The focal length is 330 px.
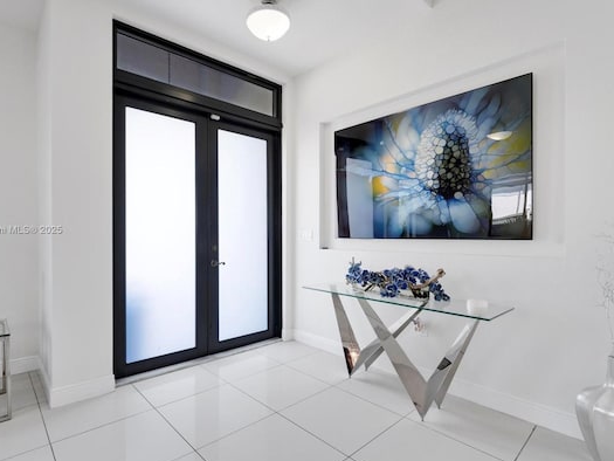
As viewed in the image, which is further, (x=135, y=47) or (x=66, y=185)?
(x=135, y=47)

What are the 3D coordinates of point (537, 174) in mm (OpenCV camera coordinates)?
(1550, -376, 2363)

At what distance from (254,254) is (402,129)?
2013mm

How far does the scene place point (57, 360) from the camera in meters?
2.33

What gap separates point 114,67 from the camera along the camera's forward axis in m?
2.70

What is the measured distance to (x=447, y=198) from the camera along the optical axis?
2742 mm

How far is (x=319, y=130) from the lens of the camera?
3.71 meters

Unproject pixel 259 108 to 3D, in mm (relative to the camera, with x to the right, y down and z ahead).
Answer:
(-552, -1388, 3765)

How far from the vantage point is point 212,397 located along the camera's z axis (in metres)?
2.53

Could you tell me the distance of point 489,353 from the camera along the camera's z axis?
252cm

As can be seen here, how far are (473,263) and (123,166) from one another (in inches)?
116

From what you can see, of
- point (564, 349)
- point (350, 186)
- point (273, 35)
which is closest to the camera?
point (564, 349)

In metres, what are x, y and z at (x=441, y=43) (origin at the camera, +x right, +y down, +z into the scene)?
(1.07, -1.50, 2.76)

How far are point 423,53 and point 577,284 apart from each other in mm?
2065

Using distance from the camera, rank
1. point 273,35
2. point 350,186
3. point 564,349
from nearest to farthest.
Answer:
1. point 564,349
2. point 273,35
3. point 350,186

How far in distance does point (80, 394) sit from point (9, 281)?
1361 mm

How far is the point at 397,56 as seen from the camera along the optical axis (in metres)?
3.04

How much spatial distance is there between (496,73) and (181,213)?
2.84m

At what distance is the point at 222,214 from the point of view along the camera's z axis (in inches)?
137

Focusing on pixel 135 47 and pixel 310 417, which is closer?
pixel 310 417

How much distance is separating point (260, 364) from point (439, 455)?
5.65 feet

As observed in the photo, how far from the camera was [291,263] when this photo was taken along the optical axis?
3982 millimetres
